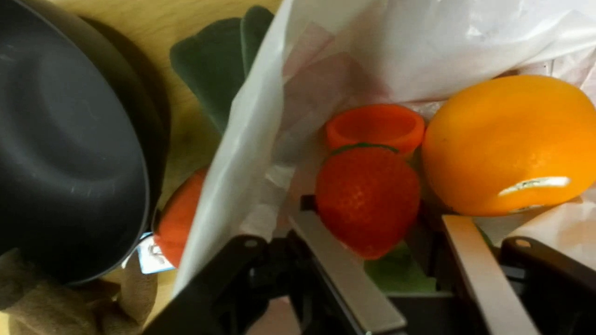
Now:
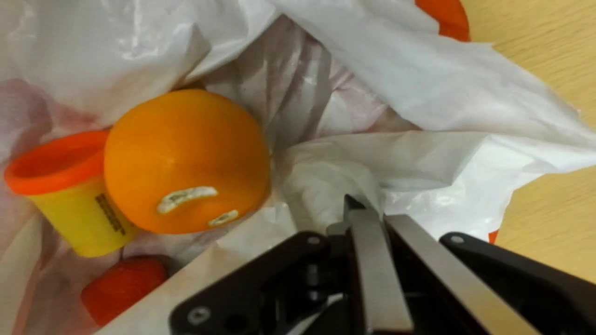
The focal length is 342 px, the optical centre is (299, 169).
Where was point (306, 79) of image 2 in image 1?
out of view
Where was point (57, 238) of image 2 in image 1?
hidden
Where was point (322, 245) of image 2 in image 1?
on the gripper
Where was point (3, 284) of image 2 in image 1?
hidden
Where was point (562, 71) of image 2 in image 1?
out of view
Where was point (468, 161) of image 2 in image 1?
out of view
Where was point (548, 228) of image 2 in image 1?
out of view
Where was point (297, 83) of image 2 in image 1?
out of view
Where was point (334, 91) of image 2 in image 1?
out of view
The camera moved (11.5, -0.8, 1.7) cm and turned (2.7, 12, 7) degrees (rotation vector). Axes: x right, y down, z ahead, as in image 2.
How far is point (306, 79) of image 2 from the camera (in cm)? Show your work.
Same point in image 1: out of view, so can't triangulate
Depth ≈ 18.9 cm
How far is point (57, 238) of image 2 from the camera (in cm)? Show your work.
Same point in image 1: hidden, so can't triangulate
Depth ≈ 19.3 cm
